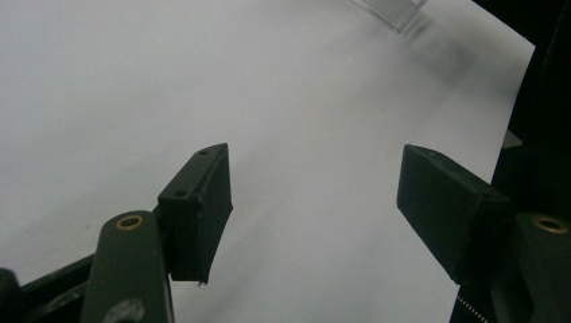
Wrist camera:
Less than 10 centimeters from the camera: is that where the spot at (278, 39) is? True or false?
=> false
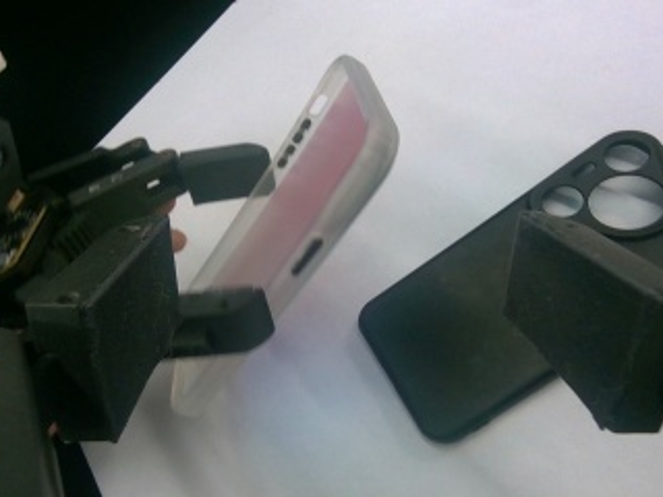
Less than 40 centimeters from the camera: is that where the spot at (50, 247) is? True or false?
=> true
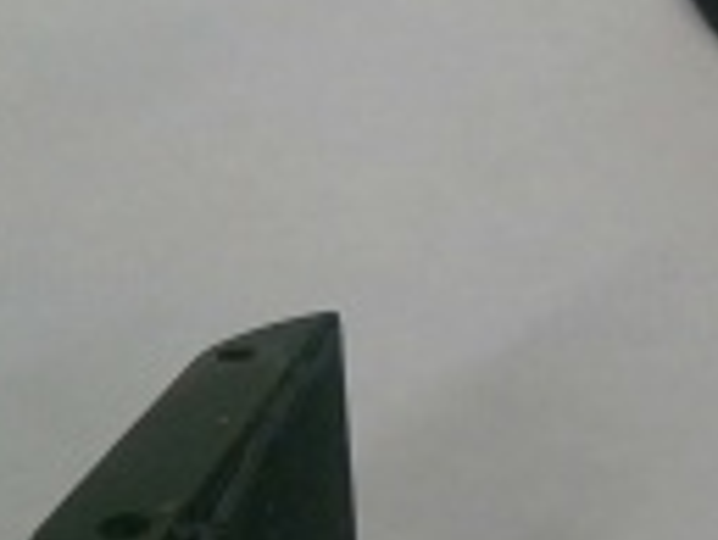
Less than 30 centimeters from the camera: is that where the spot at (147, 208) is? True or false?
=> true
